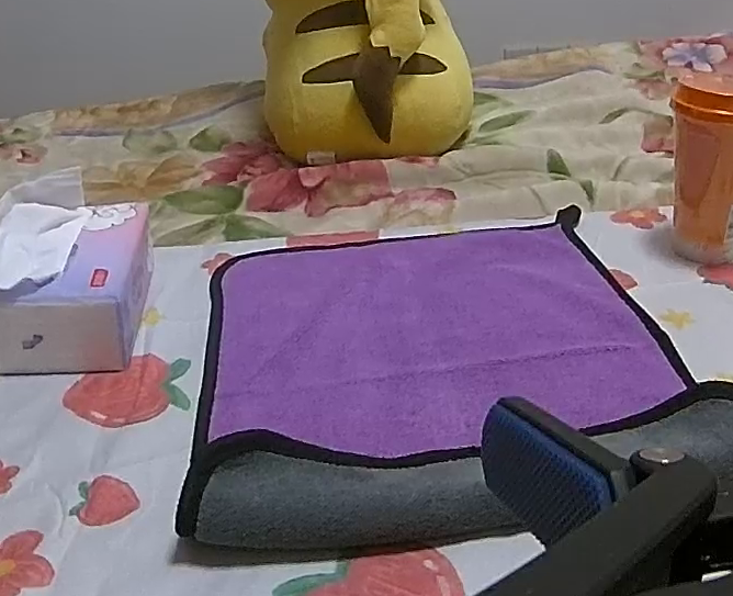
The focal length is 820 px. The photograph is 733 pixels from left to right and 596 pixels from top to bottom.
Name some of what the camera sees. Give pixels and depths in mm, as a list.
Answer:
- orange lidded cup [718, 166]: 582 mm
- grey underside [350, 501]: 375 mm
- tissue box [70, 298]: 489 mm
- yellow plush toy [361, 7]: 836 mm
- purple towel [410, 336]: 539 mm
- white strawberry-print mat [43, 424]: 459 mm

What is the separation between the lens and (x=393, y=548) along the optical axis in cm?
37.7

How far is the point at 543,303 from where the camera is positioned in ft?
1.871

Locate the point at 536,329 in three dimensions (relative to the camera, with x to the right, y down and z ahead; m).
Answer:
(0.114, 0.022, 0.540)

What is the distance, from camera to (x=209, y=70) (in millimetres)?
1833

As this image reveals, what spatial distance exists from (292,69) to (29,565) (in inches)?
25.23

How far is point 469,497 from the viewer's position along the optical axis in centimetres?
38.0

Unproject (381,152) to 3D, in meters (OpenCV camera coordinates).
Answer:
(0.017, -0.156, 0.874)

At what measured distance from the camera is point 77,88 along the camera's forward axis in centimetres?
180.2

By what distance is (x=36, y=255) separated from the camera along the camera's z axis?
513 millimetres

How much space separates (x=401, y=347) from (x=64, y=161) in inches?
23.73

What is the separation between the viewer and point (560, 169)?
849 millimetres

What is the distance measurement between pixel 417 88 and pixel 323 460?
1.808ft

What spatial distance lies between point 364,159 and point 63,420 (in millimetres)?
506

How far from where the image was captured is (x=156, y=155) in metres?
0.969

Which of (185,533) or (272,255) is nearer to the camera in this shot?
(185,533)

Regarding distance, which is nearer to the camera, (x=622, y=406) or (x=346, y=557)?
(x=346, y=557)

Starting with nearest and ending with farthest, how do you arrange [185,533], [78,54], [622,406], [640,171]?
[185,533]
[622,406]
[640,171]
[78,54]
